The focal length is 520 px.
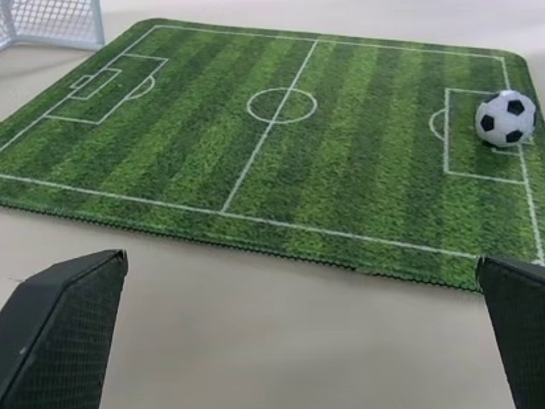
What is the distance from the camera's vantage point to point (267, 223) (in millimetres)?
175

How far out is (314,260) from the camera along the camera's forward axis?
0.529 ft

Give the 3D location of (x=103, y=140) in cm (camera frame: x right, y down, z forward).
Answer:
(-7.1, -2.6, 22.0)

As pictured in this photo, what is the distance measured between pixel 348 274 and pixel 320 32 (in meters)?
0.212

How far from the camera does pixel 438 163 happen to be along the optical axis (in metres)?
0.205

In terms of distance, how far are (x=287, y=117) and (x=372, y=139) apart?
0.132ft

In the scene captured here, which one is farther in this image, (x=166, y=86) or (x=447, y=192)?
(x=166, y=86)

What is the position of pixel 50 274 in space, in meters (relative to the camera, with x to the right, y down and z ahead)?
(-0.034, 0.011, 0.080)

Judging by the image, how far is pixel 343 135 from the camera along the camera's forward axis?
0.730 feet

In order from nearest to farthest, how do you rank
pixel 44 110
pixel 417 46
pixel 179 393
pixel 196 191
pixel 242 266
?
1. pixel 179 393
2. pixel 242 266
3. pixel 196 191
4. pixel 44 110
5. pixel 417 46

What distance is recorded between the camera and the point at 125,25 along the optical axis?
0.338 m

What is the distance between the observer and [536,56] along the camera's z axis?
29.8 centimetres

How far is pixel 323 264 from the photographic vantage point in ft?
0.530

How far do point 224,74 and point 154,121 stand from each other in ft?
0.190

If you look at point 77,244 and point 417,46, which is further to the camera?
point 417,46

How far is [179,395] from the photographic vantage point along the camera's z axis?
12.0 centimetres

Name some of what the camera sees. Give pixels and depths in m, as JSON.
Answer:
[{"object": "soccer ball", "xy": [503, 118], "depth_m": 0.210}, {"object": "field mat", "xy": [279, 144], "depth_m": 0.217}]

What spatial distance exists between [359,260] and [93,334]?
0.095 meters
